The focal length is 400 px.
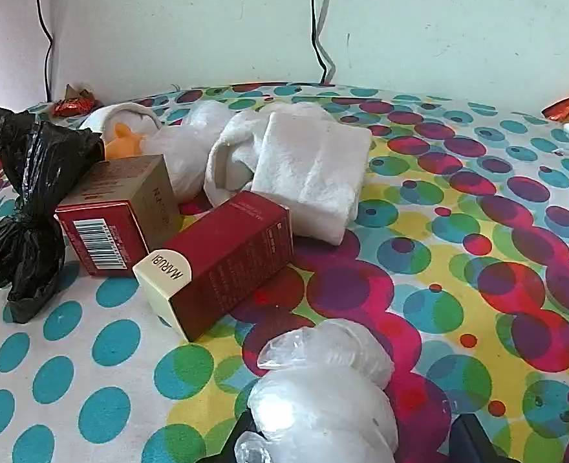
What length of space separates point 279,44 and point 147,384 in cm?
32.6

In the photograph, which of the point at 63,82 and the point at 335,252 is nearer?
the point at 335,252

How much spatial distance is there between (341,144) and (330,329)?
0.325 feet

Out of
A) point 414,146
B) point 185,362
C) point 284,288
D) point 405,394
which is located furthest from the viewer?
point 414,146

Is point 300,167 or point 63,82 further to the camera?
point 63,82

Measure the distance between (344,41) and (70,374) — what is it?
1.091 ft

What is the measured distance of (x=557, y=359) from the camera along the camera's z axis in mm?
121

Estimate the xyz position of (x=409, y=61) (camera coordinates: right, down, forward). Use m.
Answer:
(0.104, -0.160, 0.328)

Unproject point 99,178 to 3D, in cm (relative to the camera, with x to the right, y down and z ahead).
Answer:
(-9.1, -3.0, 18.1)

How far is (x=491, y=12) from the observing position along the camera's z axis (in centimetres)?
27.2

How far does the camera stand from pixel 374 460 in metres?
0.08

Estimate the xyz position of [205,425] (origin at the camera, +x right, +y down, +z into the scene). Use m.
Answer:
(-0.029, 0.065, 0.124)

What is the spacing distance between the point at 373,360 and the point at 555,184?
197 mm

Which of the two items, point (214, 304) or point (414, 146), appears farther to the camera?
point (414, 146)

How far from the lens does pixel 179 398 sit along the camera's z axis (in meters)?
0.13

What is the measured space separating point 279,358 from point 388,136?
0.683ft

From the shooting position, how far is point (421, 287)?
0.523ft

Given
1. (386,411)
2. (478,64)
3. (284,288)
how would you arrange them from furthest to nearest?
(478,64)
(284,288)
(386,411)

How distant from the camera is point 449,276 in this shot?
162mm

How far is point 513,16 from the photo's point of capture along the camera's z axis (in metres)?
0.27

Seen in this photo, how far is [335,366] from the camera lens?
101mm

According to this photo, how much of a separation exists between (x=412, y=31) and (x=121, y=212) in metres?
0.28

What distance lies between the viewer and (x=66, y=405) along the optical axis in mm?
137
